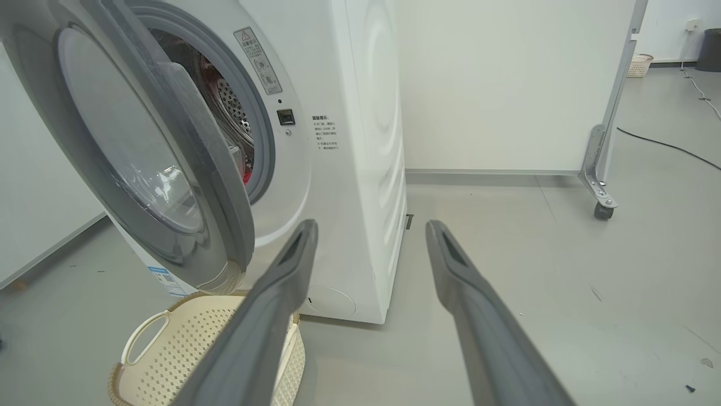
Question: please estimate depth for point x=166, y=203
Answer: 526 mm

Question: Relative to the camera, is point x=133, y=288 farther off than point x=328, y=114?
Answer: yes

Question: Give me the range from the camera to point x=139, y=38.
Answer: 203 mm

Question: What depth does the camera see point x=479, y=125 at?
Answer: 880 mm

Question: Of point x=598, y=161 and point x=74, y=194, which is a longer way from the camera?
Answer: point x=74, y=194

